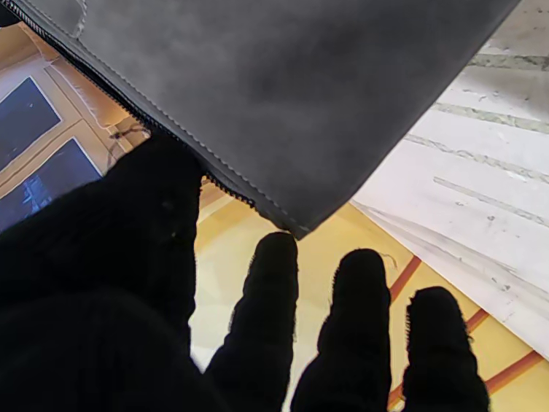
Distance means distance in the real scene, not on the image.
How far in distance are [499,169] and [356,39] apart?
0.767ft

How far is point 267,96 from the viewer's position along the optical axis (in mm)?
125

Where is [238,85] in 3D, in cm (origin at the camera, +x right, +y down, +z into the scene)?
(-1.2, -3.8, 12.5)

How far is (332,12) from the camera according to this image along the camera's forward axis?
118 millimetres

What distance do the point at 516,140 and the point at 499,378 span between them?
33.7 centimetres

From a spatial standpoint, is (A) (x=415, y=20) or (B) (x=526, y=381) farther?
(B) (x=526, y=381)

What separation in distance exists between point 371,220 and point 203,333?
0.933 feet

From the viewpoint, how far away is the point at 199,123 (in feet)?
0.420

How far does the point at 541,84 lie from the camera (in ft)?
0.748

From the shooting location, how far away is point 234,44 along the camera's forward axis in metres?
0.123

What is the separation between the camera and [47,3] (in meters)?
0.132

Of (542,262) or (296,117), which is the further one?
(542,262)

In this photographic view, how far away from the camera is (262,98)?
12.5 centimetres

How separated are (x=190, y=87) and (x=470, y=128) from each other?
234 mm

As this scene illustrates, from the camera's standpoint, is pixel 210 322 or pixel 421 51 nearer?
pixel 421 51

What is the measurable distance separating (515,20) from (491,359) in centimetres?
42.0

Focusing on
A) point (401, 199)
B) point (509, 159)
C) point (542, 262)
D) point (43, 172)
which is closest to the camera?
point (509, 159)

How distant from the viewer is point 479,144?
0.992 ft

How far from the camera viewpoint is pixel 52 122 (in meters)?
0.828

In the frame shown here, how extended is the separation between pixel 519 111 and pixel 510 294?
261 millimetres

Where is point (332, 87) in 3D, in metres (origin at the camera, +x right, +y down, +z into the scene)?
(0.017, -0.036, 0.122)

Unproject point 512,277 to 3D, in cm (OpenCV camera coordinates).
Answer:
(22.2, 6.7, 41.7)

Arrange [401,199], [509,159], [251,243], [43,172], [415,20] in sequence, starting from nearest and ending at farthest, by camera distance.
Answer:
[415,20] < [509,159] < [401,199] < [251,243] < [43,172]
